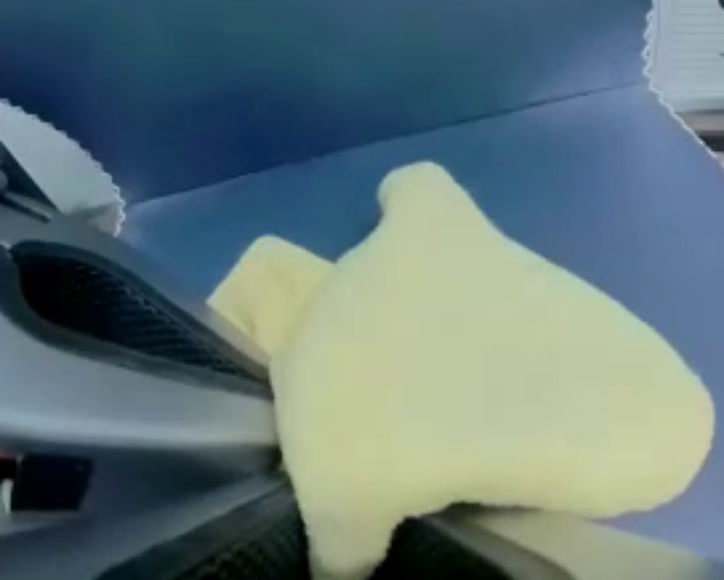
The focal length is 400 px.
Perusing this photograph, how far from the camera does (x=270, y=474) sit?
0.291 feet

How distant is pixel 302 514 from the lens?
0.299ft

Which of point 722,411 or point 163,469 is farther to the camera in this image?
point 722,411

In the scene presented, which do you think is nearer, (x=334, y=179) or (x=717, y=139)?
(x=334, y=179)

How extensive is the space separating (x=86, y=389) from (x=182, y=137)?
0.672ft

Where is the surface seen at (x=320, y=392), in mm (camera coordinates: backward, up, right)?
(-100, -26, -10)

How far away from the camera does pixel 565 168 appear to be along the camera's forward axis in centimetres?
17.6

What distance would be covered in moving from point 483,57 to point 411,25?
0.041 metres

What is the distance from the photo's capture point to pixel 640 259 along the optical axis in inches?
5.47

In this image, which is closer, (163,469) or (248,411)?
(163,469)

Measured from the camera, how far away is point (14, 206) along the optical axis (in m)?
0.088

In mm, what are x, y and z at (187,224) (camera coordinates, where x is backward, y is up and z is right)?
(-236, 40, -109)

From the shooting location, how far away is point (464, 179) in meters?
0.191

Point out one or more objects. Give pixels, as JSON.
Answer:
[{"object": "cloth", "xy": [475, 379]}]

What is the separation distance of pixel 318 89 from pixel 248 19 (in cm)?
5.1

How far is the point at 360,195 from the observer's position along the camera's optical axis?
20.6cm

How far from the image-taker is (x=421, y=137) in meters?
0.218

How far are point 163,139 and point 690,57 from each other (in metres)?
1.099
